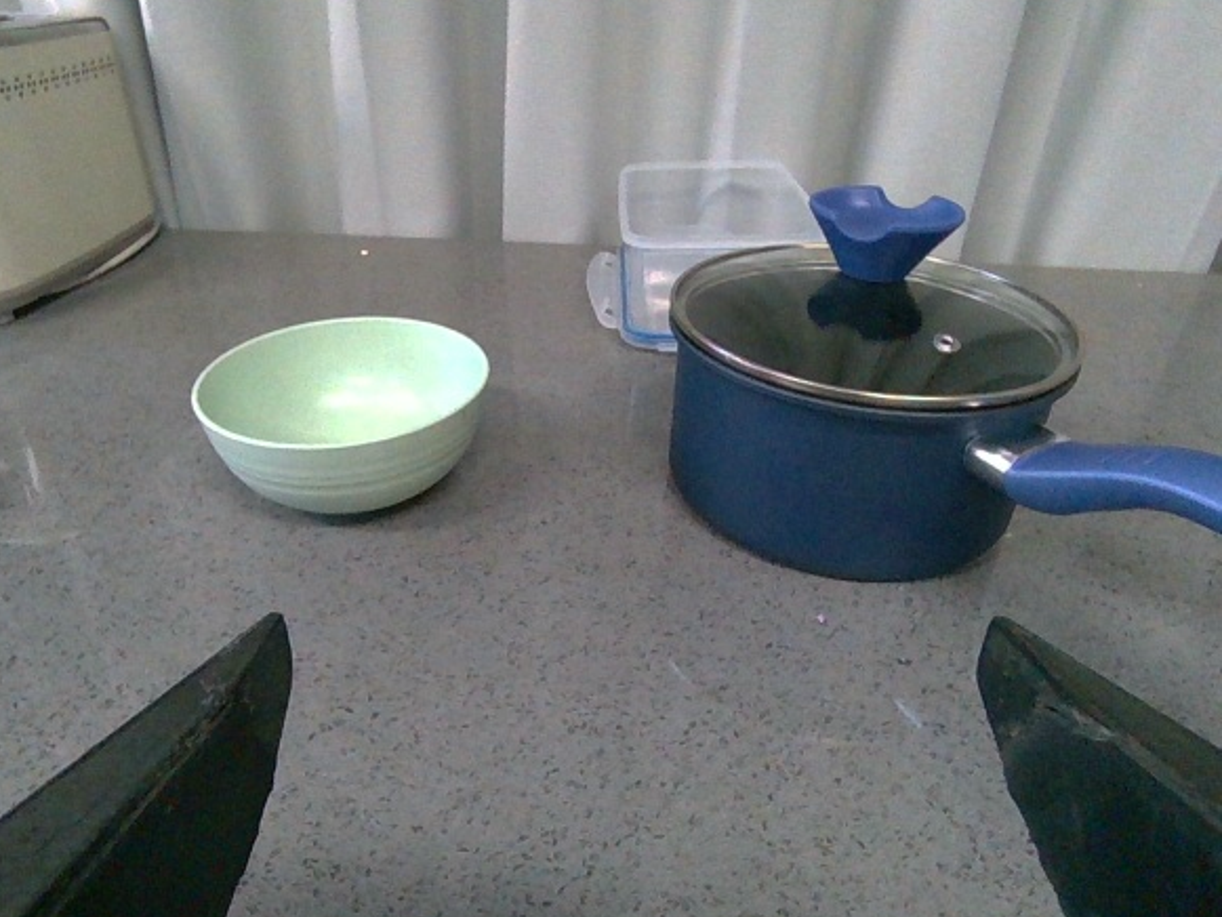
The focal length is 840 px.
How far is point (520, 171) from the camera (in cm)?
71.9
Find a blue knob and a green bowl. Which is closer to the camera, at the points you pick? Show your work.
Blue knob: at (878, 238), depth ≈ 32.7 cm
Green bowl: at (335, 417), depth ≈ 44.0 cm
Comparison: 32.7 < 44.0
Answer: blue knob
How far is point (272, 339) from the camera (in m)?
0.423
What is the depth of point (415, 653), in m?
0.315
